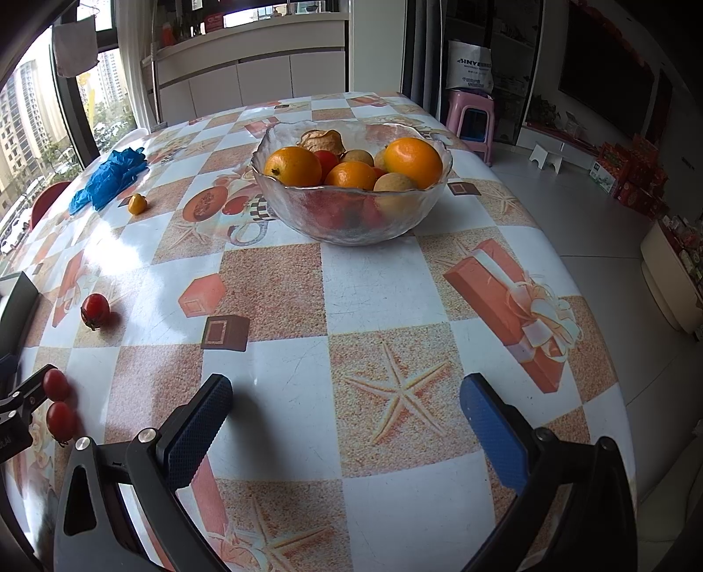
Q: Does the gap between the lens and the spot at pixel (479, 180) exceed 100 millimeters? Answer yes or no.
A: yes
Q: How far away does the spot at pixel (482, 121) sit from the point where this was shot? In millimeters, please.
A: 1184
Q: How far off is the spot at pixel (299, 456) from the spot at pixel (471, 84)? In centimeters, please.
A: 171.1
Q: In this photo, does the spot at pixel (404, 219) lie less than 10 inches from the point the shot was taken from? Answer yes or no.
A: yes
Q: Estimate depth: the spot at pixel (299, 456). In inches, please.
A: 3.8
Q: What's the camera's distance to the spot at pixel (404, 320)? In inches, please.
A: 5.2
